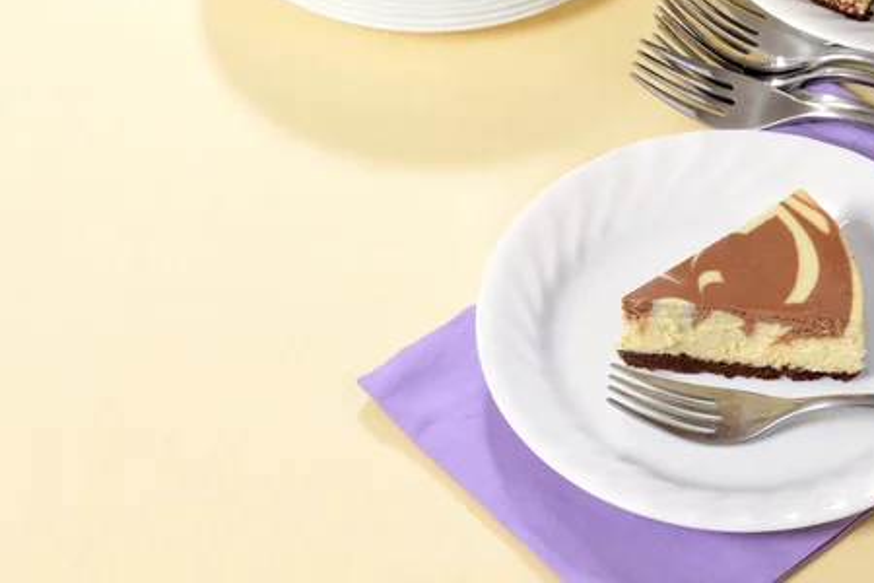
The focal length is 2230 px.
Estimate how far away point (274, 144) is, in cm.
89.5
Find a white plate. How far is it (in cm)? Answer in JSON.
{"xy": [669, 226], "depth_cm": 83.6}
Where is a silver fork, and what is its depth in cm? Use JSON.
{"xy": [775, 411], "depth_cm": 77.2}
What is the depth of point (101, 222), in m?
0.87
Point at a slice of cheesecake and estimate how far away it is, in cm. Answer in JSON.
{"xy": [756, 304], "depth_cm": 78.5}
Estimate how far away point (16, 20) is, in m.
0.96
